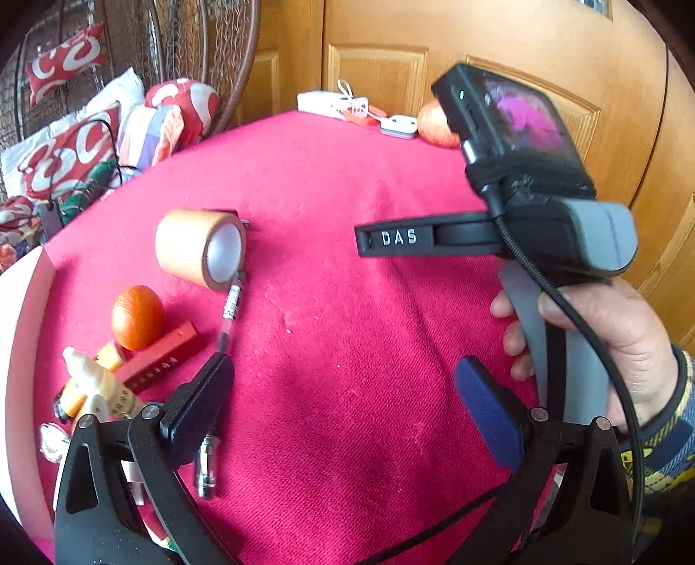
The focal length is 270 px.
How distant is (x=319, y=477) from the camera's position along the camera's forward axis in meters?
0.100

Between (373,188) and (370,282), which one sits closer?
(370,282)

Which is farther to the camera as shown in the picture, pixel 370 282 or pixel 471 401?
pixel 370 282

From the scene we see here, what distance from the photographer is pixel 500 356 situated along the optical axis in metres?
0.141

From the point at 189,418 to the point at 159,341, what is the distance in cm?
7.8

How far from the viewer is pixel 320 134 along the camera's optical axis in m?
0.372

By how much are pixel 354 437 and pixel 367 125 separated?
18.18 inches

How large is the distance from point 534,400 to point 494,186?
121 mm

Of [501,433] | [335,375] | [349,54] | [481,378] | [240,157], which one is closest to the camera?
[501,433]

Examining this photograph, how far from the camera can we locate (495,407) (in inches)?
2.78

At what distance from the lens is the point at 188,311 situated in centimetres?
15.7

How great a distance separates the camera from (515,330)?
12.3 cm

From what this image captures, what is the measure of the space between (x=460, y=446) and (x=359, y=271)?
130 millimetres

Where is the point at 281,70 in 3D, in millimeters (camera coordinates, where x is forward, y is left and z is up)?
(491, 155, 529)

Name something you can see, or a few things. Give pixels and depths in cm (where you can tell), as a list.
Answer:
- red box (161, 357): 11.6 cm
- clear pen (230, 313)
- table (348, 304): 16.8 cm

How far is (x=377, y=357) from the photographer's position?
5.68 inches

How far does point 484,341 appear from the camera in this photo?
15.0 cm

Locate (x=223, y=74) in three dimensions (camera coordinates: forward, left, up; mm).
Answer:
(416, 272, 473)
